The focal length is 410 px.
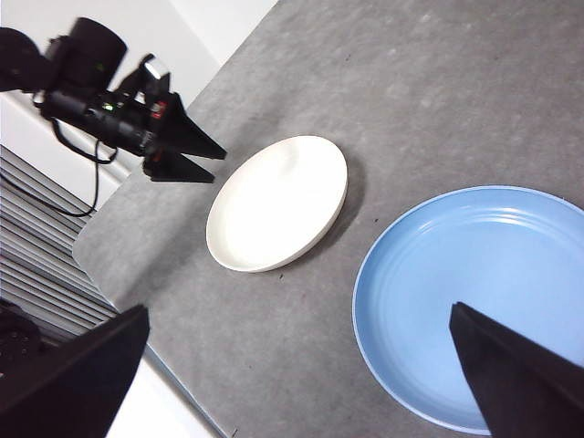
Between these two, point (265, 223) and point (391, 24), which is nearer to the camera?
point (265, 223)

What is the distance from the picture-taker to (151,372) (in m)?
0.475

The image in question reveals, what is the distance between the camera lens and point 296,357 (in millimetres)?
389

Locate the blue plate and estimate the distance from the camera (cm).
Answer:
(474,291), 33.3 cm

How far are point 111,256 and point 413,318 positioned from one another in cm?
50.1

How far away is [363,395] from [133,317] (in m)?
0.273

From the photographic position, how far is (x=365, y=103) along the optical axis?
0.549 m

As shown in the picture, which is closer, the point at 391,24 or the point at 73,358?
the point at 73,358

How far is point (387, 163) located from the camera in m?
0.467

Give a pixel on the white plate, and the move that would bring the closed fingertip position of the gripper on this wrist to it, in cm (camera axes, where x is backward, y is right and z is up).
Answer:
[278,201], offset (-40.1, -2.7, 5.1)

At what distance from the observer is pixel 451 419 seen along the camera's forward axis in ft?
0.933

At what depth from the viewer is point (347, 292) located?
399 mm

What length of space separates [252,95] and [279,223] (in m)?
0.319

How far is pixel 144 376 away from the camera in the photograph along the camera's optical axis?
1.565 feet

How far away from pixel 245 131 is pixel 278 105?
0.226ft

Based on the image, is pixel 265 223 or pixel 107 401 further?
pixel 265 223

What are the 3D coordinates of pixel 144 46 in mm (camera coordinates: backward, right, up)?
(-1264, -473, 525)

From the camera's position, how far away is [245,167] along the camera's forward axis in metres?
0.567

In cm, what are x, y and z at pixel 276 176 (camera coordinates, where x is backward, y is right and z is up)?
(-55.1, -3.0, 5.5)
